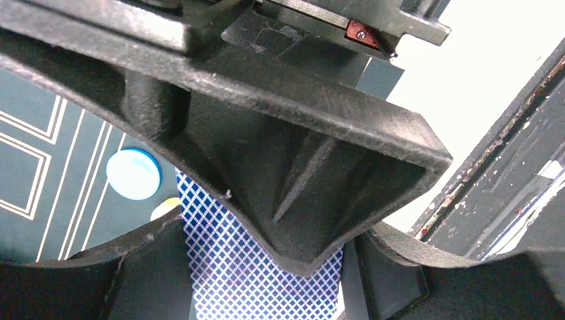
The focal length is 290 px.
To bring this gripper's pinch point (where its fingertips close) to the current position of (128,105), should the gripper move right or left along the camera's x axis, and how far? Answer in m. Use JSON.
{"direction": "left", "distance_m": 0.024}

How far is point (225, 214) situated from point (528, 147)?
0.291 m

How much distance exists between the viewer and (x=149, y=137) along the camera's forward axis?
62 millimetres

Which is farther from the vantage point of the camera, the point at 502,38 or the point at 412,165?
the point at 502,38

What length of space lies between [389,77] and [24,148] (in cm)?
33.8

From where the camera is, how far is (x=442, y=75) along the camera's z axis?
241mm

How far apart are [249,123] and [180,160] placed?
0.019m

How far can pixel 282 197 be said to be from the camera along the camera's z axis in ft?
0.264

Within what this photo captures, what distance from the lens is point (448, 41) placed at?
231 mm

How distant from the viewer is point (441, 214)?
287 millimetres

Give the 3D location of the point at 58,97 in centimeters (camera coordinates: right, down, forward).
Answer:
(-20.0, -5.8, 25.2)

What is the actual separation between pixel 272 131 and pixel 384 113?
0.088ft

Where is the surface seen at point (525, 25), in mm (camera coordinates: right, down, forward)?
(191, -110, 227)

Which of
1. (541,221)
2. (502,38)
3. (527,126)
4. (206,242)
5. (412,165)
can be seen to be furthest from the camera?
(541,221)

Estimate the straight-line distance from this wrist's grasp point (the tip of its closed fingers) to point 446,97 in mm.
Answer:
191

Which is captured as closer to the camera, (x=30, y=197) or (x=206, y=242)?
(x=206, y=242)

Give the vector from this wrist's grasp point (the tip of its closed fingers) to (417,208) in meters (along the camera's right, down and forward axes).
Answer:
(0.138, 0.026, 0.134)

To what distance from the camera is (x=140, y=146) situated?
0.871 feet

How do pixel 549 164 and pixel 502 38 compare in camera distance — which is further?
pixel 549 164

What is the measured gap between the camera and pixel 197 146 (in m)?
0.074

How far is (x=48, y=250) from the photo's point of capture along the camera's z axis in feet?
1.005

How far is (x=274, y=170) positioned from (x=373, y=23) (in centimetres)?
4.2

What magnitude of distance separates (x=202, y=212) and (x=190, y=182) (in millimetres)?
13

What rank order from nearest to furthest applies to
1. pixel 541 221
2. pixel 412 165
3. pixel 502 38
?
1. pixel 412 165
2. pixel 502 38
3. pixel 541 221

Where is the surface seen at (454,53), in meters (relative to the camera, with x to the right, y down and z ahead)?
(0.139, -0.090, 0.235)

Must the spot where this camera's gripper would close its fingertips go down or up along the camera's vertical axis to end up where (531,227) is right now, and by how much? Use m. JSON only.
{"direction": "down", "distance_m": 0.045}

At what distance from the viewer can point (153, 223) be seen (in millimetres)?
106
